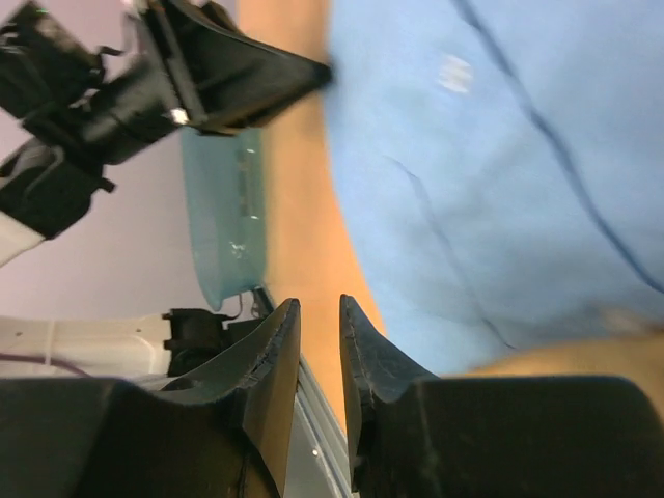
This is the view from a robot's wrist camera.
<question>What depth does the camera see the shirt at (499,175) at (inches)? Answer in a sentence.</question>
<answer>From where the picture was taken, the shirt at (499,175) is about 5.8 in away.</answer>
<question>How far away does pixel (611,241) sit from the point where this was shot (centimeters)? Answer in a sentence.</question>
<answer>Relative to the camera, pixel (611,241) sits at a depth of 11.2 cm.</answer>
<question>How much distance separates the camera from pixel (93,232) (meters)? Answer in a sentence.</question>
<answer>Pixel (93,232) sits 0.727 m from the camera.</answer>
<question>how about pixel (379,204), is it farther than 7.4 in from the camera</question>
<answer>yes</answer>
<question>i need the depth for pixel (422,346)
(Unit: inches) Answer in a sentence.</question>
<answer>From the viewpoint of this photo, pixel (422,346) is 8.9 in away.</answer>
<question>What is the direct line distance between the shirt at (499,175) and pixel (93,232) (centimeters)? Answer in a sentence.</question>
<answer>The segment joining the shirt at (499,175) and pixel (93,232) has a length of 75.8 cm.</answer>
